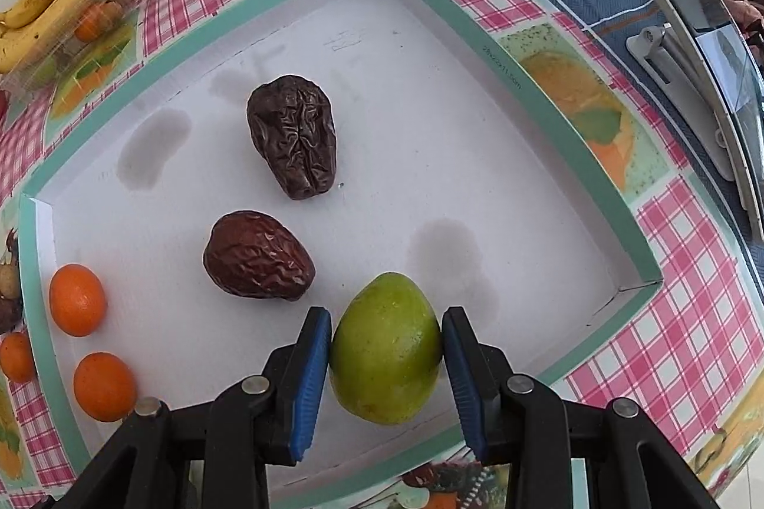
With fingers that open to 0.07 meters, is the green fruit at x=385, y=344 narrow enough for the gripper to close around it? Reply YES or NO.
YES.

Which direction, right or left, gets the dark date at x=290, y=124 over to the tray at x=467, y=188?
right

When the tray at x=467, y=188 is moved over to the green fruit at x=385, y=344, does it end up farther from the camera or closer to it?
closer

Considering the gripper fingers open to 0.022 meters, is the dark date narrow enough to fit between them? Reply YES or NO.
NO.

Considering only the vertical axis of the image, is the tray at x=467, y=188 down or up from the green fruit at x=385, y=344?
up

